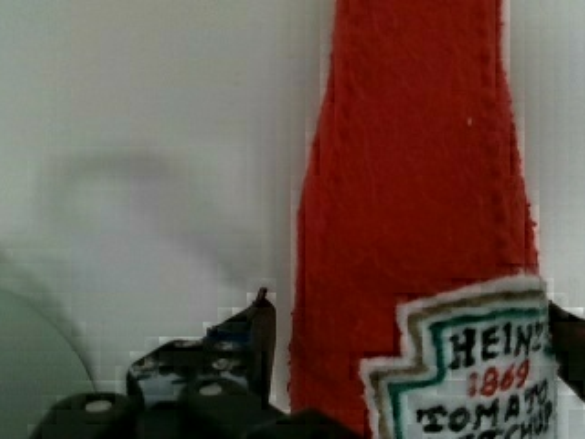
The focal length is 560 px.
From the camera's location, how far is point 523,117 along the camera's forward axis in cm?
18.2

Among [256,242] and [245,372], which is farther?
[256,242]

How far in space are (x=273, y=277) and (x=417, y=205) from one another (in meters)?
0.06

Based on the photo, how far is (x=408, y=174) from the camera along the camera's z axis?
15.9 centimetres

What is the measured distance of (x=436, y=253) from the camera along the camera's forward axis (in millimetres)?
154

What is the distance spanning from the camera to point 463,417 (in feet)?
0.47

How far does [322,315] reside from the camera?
15.9 centimetres

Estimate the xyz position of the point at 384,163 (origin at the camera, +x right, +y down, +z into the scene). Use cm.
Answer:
(2.6, -1.6, 16.0)

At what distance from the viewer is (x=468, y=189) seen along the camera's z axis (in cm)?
15.7

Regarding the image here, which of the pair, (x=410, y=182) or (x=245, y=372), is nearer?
(x=245, y=372)

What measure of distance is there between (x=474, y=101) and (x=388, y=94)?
2.4 centimetres

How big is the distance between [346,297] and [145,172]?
0.252 ft

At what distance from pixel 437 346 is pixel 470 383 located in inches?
0.46

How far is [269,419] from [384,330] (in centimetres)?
6.6

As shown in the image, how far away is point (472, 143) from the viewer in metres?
0.16

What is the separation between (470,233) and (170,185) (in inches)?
3.70

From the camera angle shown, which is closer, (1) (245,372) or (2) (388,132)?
(1) (245,372)

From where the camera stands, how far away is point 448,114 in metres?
0.16

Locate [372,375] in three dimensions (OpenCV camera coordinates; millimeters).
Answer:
(21, 41, 149)

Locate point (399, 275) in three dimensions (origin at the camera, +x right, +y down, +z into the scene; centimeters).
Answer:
(2.9, 1.5, 15.3)

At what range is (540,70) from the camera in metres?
0.18
